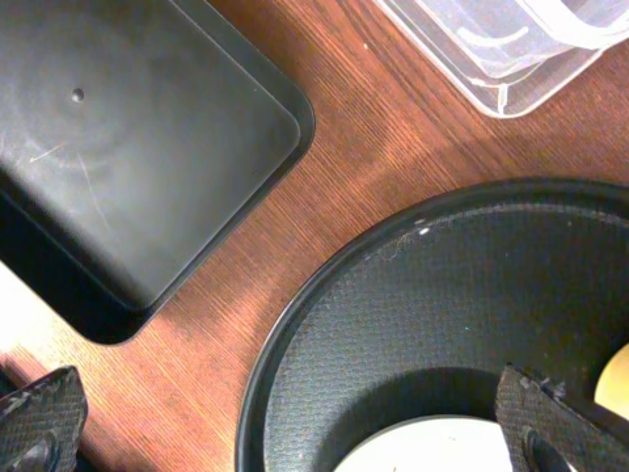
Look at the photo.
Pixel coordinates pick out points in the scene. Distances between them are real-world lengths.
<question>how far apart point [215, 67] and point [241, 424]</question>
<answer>Straight line: 0.230 metres.</answer>
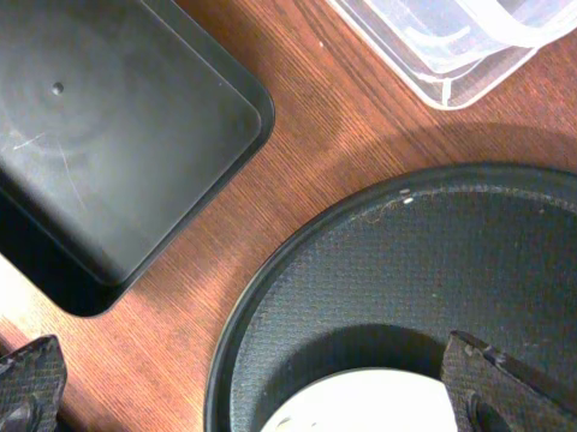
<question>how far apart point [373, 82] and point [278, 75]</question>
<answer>Straight line: 0.063 metres.</answer>
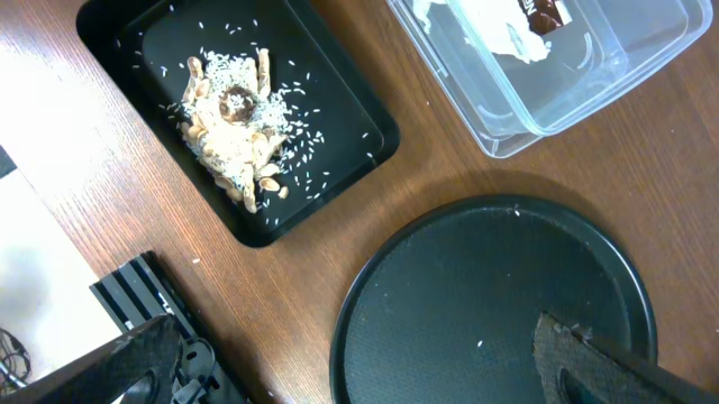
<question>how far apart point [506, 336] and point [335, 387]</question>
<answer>Straight line: 0.199 metres.</answer>
